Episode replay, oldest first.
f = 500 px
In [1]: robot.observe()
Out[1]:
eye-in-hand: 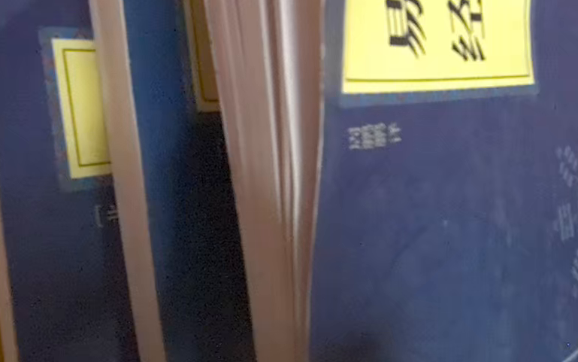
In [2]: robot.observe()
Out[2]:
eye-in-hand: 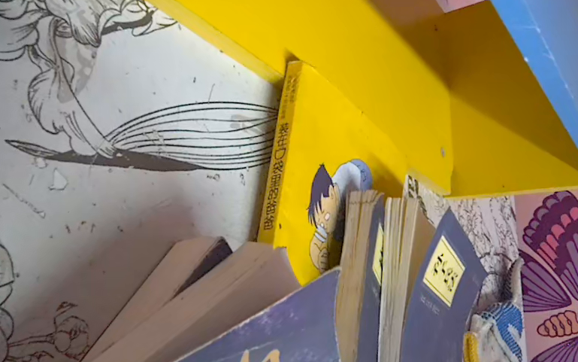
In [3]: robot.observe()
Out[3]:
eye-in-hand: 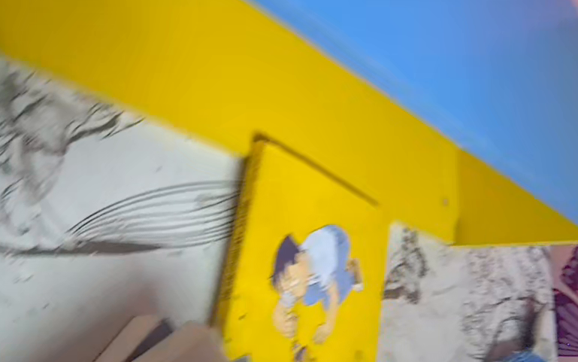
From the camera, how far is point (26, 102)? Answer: 9.5 inches
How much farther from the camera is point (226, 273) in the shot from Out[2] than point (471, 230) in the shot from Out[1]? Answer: 2.8 inches
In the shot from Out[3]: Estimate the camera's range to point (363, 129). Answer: 17.2 inches
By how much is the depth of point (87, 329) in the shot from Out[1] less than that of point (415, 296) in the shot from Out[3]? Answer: 14.9 inches
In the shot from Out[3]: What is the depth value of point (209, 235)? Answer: 12.5 inches
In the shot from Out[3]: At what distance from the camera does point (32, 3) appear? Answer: 9.4 inches
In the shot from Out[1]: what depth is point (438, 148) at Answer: 4.9 inches
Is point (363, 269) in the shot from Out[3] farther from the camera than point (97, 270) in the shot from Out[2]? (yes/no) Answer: yes
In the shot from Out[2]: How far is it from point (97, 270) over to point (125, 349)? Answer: 1.6 inches
